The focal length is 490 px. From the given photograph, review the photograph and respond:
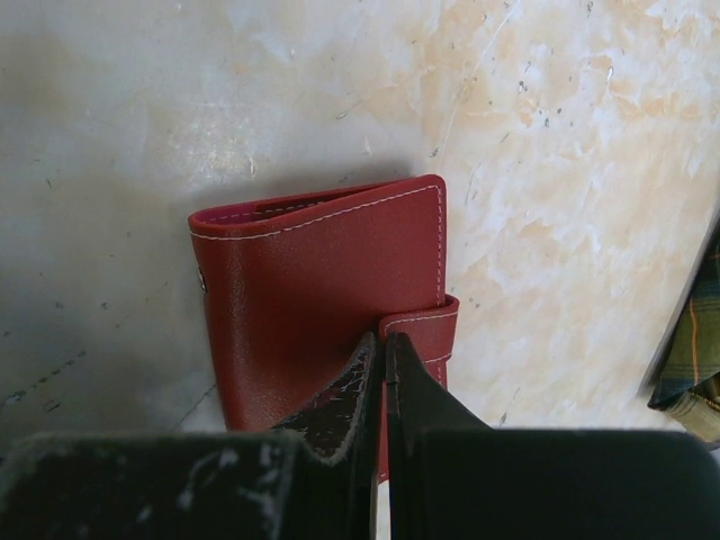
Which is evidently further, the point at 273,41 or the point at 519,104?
the point at 519,104

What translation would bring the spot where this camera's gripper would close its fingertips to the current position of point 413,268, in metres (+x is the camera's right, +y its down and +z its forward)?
(0.009, -0.022, 0.000)

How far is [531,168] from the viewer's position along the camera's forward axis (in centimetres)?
18.5

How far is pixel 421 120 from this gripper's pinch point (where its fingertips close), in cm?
6.9

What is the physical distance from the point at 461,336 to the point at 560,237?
0.07 m

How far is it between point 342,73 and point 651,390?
32.2 centimetres

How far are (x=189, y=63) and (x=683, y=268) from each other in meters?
0.30

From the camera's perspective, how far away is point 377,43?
0.14 meters

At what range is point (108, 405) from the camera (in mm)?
132

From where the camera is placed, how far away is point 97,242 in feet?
0.38

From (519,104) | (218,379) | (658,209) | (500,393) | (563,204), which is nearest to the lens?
(218,379)

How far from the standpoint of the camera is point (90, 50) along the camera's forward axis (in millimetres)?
104

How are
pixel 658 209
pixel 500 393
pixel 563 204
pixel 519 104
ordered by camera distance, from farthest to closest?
pixel 658 209
pixel 500 393
pixel 563 204
pixel 519 104

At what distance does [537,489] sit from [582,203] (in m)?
0.20

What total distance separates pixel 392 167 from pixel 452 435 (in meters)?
0.13

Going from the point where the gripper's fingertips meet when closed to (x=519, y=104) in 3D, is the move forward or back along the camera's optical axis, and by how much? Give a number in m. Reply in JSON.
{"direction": "forward", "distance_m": 0.021}

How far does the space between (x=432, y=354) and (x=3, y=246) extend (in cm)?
11.8

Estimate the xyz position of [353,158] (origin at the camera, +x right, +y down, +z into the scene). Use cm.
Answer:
(-0.1, -3.3, 14.3)

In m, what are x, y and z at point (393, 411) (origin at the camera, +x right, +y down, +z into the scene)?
(0.006, 0.026, 0.088)

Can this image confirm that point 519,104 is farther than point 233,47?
Yes

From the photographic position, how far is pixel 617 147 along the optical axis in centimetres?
20.9

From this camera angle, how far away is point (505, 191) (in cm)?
18.1

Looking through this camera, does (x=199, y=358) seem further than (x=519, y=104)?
No

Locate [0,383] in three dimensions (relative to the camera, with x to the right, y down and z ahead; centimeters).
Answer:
(-8.2, 2.6, 11.7)

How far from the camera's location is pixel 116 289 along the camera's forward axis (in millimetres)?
123

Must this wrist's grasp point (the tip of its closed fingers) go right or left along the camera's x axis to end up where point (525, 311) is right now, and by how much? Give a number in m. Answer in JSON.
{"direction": "right", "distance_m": 0.067}

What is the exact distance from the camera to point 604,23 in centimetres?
17.8
